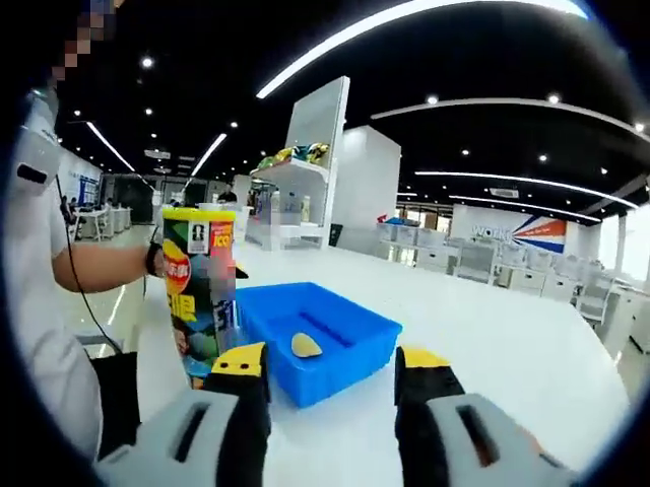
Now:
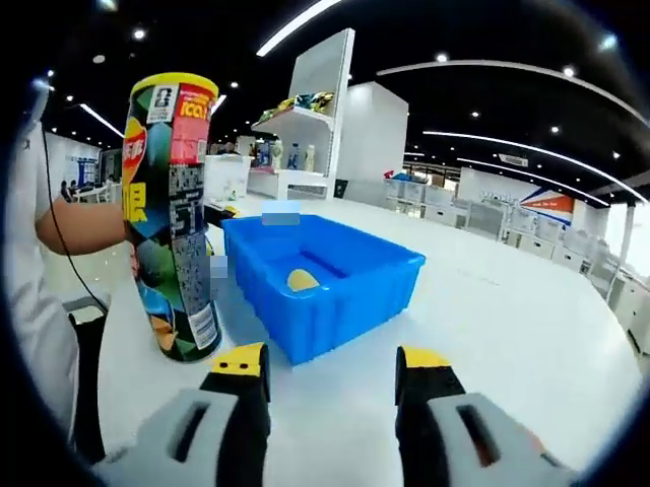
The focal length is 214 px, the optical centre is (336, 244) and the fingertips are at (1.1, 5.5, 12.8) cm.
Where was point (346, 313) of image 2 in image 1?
[341, 373]
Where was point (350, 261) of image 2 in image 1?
[342, 324]
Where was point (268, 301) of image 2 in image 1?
[280, 366]
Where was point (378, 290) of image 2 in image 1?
[361, 356]
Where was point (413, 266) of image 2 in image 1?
[393, 333]
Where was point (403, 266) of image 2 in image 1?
[385, 333]
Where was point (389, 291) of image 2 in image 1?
[370, 355]
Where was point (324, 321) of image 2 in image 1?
[323, 380]
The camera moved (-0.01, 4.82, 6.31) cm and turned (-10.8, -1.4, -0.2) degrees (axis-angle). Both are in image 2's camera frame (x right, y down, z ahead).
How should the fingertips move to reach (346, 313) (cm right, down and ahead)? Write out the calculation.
In image 1: (341, 373)
Lens distortion: too large to triangulate
Depth by eye ≈ 16.0 cm
Right of the camera ≈ 0.8 cm
Down from the camera ≈ 5.4 cm
Offset = (right, down, depth) − fingertips = (0.8, 5.4, 16.0) − (1.1, 5.5, 12.8) = (-0.3, -0.1, 3.2) cm
Would closing now pinch that exact spot? no
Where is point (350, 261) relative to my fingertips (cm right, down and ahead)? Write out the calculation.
In image 1: (342, 324)
Lens distortion: too large to triangulate
Depth by eye ≈ 31.1 cm
Right of the camera ≈ 2.2 cm
Down from the camera ≈ 2.5 cm
Offset = (right, down, depth) − fingertips = (2.2, 2.5, 31.1) − (1.1, 5.5, 12.8) = (1.1, -3.0, 18.3) cm
Would closing now pinch that exact spot? no
